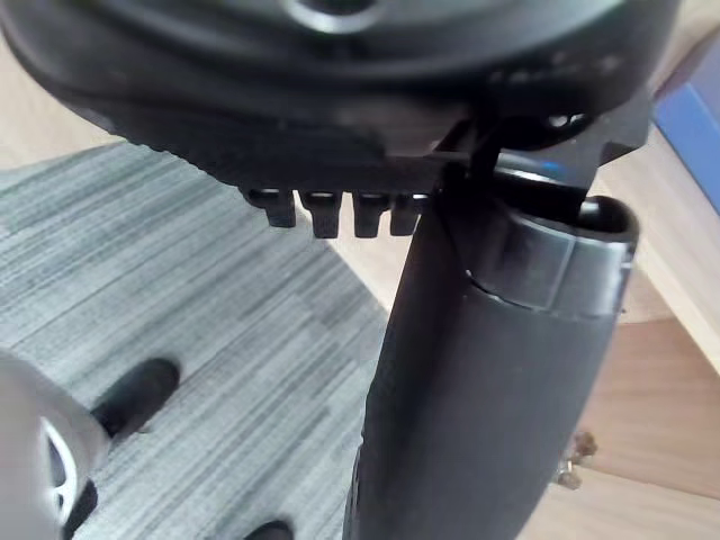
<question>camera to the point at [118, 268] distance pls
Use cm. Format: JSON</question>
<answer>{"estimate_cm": 52.7}</answer>
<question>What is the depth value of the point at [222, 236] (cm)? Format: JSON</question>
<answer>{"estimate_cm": 59.5}</answer>
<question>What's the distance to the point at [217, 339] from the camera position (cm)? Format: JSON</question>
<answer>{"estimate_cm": 55.9}</answer>
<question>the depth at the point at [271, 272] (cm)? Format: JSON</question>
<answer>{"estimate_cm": 61.6}</answer>
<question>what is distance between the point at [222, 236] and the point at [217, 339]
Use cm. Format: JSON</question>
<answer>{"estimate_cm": 18.0}</answer>
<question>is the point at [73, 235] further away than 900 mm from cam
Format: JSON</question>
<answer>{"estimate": false}</answer>
